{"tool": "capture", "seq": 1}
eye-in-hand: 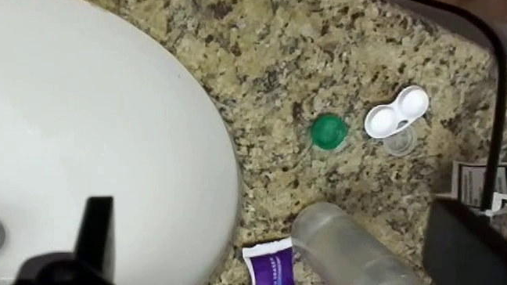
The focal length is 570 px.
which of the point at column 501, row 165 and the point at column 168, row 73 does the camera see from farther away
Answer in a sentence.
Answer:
Of the point at column 501, row 165 and the point at column 168, row 73, the one farther from the camera is the point at column 501, row 165.
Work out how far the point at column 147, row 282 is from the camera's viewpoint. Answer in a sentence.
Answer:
The point at column 147, row 282 lies at roughly 562 millimetres from the camera.
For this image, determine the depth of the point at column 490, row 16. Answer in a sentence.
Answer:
The point at column 490, row 16 lies at roughly 1619 millimetres from the camera.
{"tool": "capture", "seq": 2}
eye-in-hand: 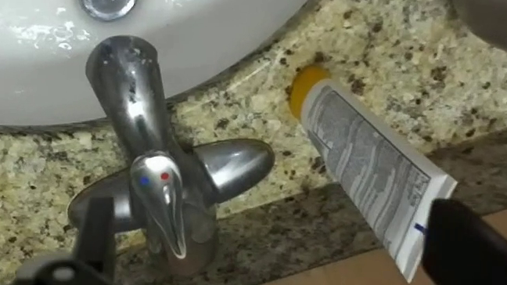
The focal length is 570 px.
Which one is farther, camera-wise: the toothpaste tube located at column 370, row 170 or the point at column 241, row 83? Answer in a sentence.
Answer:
Of the toothpaste tube located at column 370, row 170 and the point at column 241, row 83, the more distant from the viewpoint is the point at column 241, row 83.
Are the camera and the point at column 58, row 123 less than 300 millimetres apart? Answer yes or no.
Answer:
No.
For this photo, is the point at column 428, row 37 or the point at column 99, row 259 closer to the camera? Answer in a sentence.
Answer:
Of the point at column 428, row 37 and the point at column 99, row 259, nearest the camera position is the point at column 99, row 259.
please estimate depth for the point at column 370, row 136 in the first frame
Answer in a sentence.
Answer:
The camera sees the point at column 370, row 136 in the first frame at a depth of 552 millimetres.
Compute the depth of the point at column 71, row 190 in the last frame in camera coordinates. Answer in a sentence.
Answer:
In camera coordinates, the point at column 71, row 190 in the last frame has a depth of 406 millimetres.
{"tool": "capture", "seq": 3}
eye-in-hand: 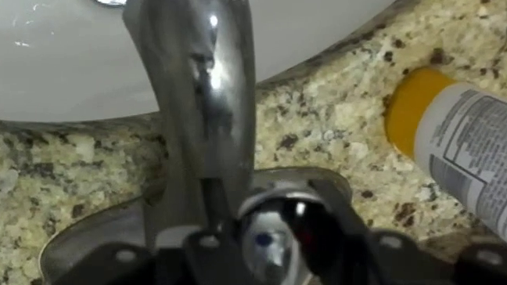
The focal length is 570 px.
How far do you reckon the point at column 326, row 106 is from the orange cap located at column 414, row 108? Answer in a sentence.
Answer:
The direct distance between the point at column 326, row 106 and the orange cap located at column 414, row 108 works out to 39 millimetres.
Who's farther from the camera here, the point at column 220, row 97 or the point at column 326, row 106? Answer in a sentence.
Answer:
Looking at the point at column 220, row 97 and the point at column 326, row 106, the one further back is the point at column 326, row 106.
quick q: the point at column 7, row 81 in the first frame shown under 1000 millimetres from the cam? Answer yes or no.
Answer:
Yes.
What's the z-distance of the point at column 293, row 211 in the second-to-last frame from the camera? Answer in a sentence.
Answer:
The camera sees the point at column 293, row 211 in the second-to-last frame at a depth of 447 millimetres.
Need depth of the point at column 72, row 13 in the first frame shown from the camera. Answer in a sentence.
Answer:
Looking through the camera, the point at column 72, row 13 in the first frame shown is about 442 millimetres away.
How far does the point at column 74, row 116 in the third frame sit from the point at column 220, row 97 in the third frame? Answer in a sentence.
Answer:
Measured point to point, the point at column 220, row 97 in the third frame and the point at column 74, row 116 in the third frame are 111 millimetres apart.
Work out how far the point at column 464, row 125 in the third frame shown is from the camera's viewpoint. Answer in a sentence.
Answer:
The point at column 464, row 125 in the third frame shown lies at roughly 251 millimetres from the camera.
